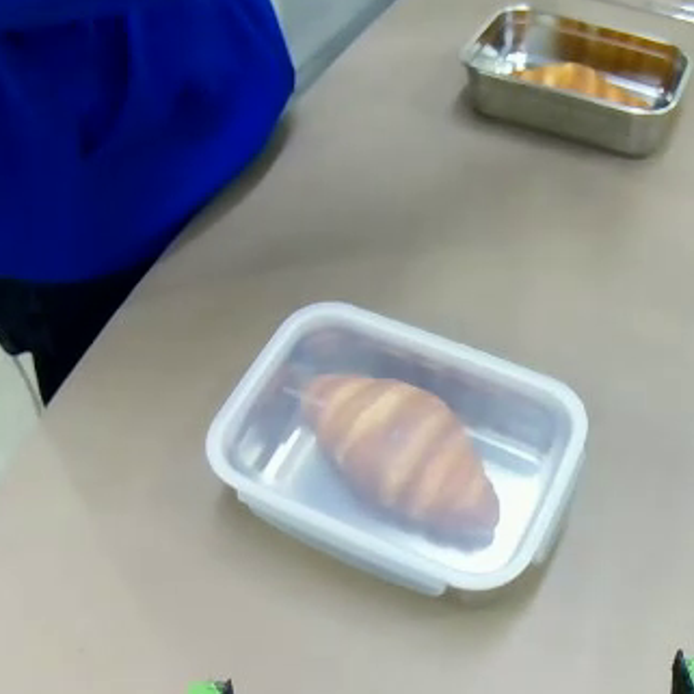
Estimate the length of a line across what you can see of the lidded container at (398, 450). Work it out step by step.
Actual size: about 19.5 cm
Edge pixels: (232, 392), (562, 513)
Size in pixels = sqrt((562 - 232)^2 + (513 - 392)^2) = 351 px
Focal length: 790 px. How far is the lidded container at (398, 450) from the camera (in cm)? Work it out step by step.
Depth = focal length * actual size / size in pixels = 790 * 19.5 / 351 = 43.9 cm
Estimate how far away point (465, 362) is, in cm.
44.1
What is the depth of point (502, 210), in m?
0.584
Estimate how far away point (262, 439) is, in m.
0.461
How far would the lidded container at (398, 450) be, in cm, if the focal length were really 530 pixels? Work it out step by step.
Depth = focal length * actual size / size in pixels = 530 * 19.5 / 351 = 29.4 cm
